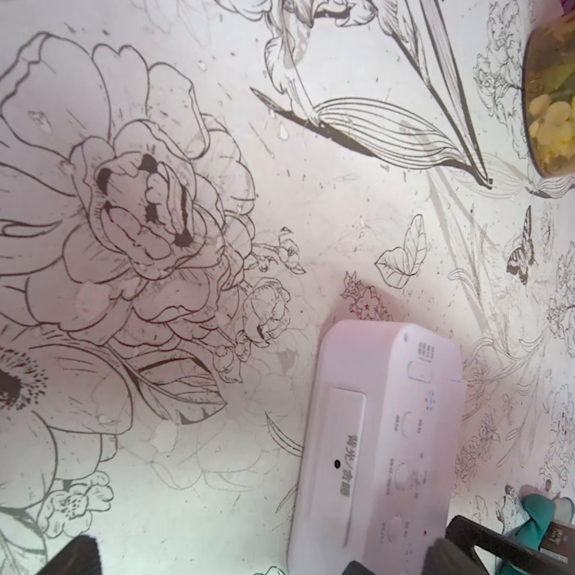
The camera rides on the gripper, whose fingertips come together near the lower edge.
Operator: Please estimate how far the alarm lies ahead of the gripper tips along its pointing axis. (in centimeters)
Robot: 7.3 centimetres
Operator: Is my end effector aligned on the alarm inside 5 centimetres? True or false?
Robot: False
